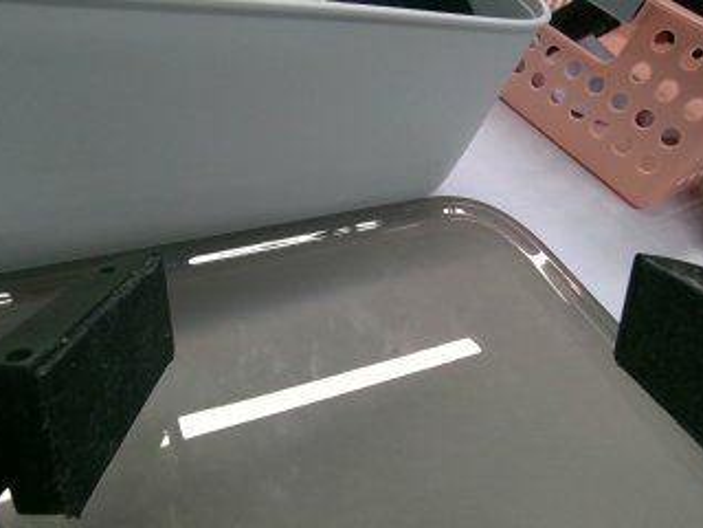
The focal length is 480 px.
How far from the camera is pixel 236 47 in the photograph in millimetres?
100

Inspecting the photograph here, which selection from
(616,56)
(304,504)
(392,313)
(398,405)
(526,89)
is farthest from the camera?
(526,89)

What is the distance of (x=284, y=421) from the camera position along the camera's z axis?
12.1 centimetres

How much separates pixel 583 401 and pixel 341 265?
0.09 meters

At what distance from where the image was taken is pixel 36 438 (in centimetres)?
5.5

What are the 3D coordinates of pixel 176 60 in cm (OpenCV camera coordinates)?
(-3.5, -4.1, 9.6)

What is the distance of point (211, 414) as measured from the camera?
11.7 cm

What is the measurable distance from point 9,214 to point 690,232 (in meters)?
0.30

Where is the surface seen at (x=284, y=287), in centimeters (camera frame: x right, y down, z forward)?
(-2.1, 0.7, 14.8)

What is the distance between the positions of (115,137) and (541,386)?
13.9 cm

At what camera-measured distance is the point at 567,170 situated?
0.848ft

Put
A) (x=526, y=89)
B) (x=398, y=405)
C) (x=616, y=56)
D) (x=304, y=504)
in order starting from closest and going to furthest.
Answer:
(x=304, y=504) → (x=398, y=405) → (x=616, y=56) → (x=526, y=89)

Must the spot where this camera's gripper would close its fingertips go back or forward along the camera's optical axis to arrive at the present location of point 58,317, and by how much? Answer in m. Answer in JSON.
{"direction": "back", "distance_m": 0.050}

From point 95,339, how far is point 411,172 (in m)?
0.13

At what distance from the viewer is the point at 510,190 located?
9.04 inches

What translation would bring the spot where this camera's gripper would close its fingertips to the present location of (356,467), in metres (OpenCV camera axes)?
(-0.007, 0.043, 0.005)

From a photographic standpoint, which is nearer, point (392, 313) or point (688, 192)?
point (392, 313)

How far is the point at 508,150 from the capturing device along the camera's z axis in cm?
25.4

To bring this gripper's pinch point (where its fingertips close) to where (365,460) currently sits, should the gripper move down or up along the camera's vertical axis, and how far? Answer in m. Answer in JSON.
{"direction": "down", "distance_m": 0.042}

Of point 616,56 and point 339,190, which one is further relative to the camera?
point 616,56

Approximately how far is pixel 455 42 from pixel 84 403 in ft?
0.40

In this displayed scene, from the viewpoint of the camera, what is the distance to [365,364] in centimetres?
13.9

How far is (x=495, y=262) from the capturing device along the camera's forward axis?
0.18 m

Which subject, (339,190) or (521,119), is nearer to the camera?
(339,190)

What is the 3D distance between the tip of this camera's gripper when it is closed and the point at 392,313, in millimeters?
41

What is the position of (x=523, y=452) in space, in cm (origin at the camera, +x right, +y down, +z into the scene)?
(4.9, 5.3, 13.5)
